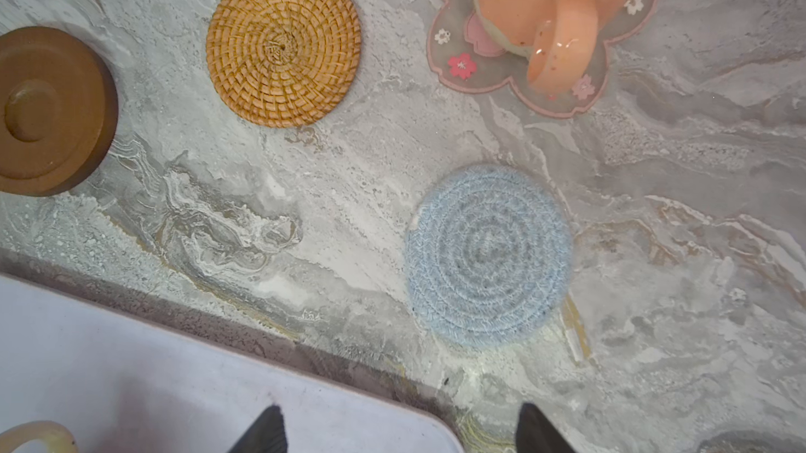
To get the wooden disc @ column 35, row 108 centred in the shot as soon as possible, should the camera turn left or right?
Left.
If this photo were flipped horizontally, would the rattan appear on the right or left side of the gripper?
Right.
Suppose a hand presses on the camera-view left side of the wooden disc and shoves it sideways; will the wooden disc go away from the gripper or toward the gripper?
Toward the gripper.
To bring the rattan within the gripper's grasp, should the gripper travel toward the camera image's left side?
Yes.
